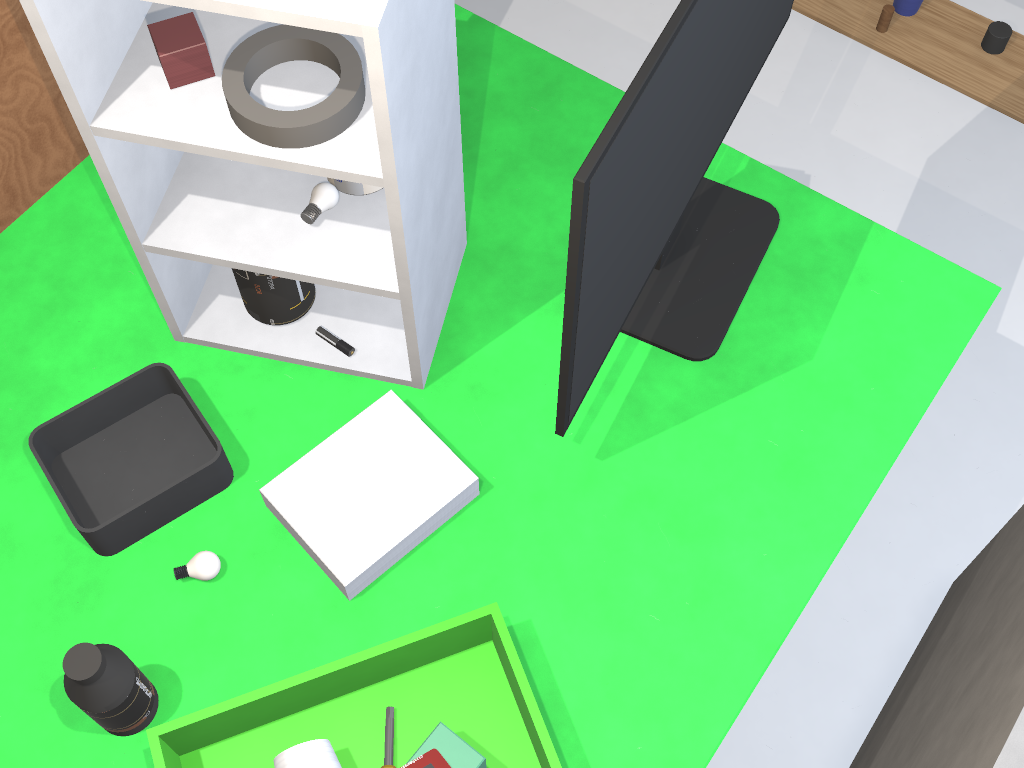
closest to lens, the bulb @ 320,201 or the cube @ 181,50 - the cube
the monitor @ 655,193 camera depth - 102.0 centimeters
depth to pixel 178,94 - 97.8 centimeters
